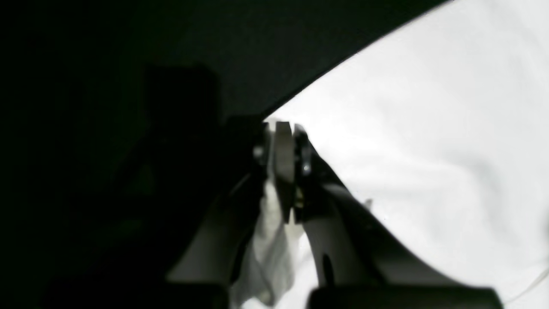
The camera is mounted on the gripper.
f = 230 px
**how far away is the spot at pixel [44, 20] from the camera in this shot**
5.4 in

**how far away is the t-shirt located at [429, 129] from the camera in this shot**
5.3 in

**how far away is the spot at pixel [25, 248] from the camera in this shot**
6.0 in

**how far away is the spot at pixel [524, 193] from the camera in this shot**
5.4 in

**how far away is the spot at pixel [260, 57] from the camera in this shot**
5.3 in

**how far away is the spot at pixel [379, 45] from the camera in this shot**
5.2 in

